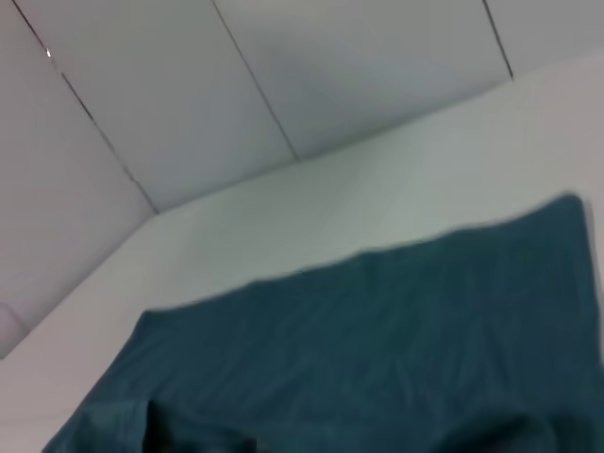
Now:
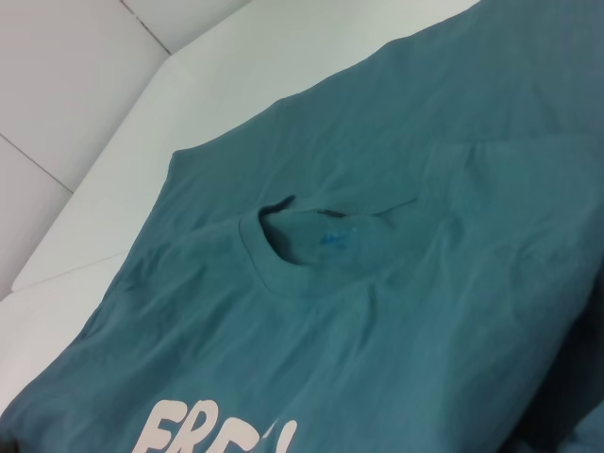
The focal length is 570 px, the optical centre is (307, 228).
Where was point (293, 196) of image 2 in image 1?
[254, 384]
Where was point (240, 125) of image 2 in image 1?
[213, 296]
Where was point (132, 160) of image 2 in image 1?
[98, 310]
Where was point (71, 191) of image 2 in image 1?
[28, 327]
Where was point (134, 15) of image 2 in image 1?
[133, 172]
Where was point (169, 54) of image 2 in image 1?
[156, 213]
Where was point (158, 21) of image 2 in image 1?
[154, 181]
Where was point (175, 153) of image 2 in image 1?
[144, 312]
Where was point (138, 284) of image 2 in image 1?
[76, 450]
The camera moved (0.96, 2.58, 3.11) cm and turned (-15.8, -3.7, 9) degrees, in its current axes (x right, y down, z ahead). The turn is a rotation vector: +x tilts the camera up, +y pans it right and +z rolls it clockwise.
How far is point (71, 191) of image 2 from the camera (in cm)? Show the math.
Same point in image 1: (28, 327)
Lens distortion: small
With the camera's turn undone = (28, 327) rotated by (15.8, 3.7, -9) degrees = (83, 206)
Disparity in y = 206 − 191 = 15 px
Pixels from centre = 206 − 228 = -22 px
Depth = (focal length × move down − pixels from centre × move ahead) ÷ disparity = (570 × 2.58 − (-22) × 3.11) ÷ 15 = (1470.6 − (-68.42)) ÷ 15 = 1539.02 ÷ 15 = 102.6 cm
